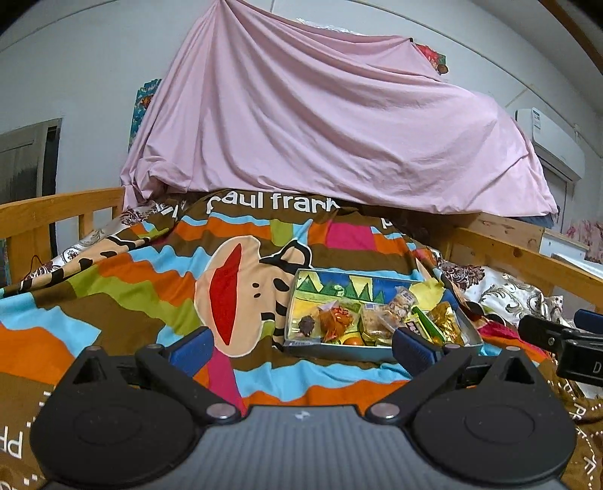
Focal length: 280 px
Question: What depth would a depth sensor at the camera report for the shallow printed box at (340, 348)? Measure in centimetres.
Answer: 40

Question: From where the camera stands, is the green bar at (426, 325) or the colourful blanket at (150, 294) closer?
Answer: colourful blanket

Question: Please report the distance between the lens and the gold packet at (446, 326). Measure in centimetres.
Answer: 44

